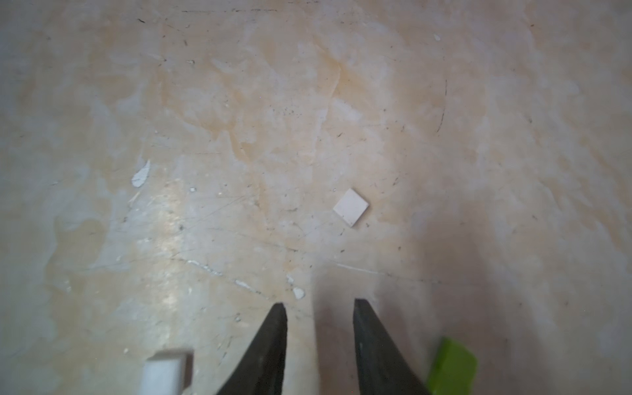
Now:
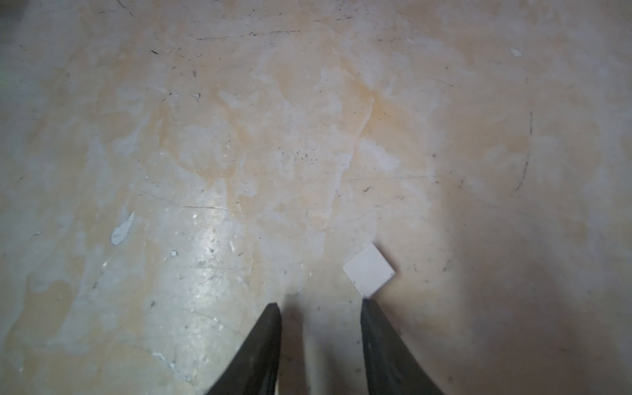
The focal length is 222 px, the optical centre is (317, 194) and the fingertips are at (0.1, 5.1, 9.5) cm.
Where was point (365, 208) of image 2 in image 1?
[339, 147]
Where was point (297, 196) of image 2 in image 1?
[288, 142]
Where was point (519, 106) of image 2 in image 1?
[438, 75]
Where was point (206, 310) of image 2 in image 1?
[228, 227]
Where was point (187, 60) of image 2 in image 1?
[176, 30]
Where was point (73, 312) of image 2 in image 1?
[109, 242]
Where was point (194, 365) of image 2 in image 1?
[224, 265]
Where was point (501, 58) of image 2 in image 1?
[427, 41]
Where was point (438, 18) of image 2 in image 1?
[384, 8]
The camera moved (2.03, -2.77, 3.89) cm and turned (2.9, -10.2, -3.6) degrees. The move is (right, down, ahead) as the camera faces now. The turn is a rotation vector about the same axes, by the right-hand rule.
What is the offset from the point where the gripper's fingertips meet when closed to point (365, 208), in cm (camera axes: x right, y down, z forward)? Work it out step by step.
In image 1: (339, 147)
Lens distortion: small, but non-square pixels can throw off triangulation
Depth ≈ 11.4 cm
Right of the camera = (x - centre x) * depth / focal length = (365 - 317) * 11.4 / 222 = 2.5 cm
Down from the camera = (y - centre y) * depth / focal length = (208 - 194) * 11.4 / 222 = 0.7 cm
From the fingertips = (right, down, depth) - fingertips = (2.5, 0.7, 11.4) - (0.1, 5.1, 9.5) = (2.4, -4.4, 1.9) cm
Would closing now pinch that exact spot? no
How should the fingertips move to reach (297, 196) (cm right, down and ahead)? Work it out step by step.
In image 1: (288, 142)
Lens distortion: small, but non-square pixels can throw off triangulation
Depth ≈ 11.8 cm
Right of the camera = (x - centre x) * depth / focal length = (297 - 317) * 11.8 / 222 = -1.1 cm
Down from the camera = (y - centre y) * depth / focal length = (196 - 194) * 11.8 / 222 = 0.1 cm
From the fingertips = (right, down, depth) - fingertips = (-1.1, 0.1, 11.8) - (0.1, 5.1, 9.5) = (-1.2, -5.0, 2.3) cm
Would closing now pinch that exact spot? no
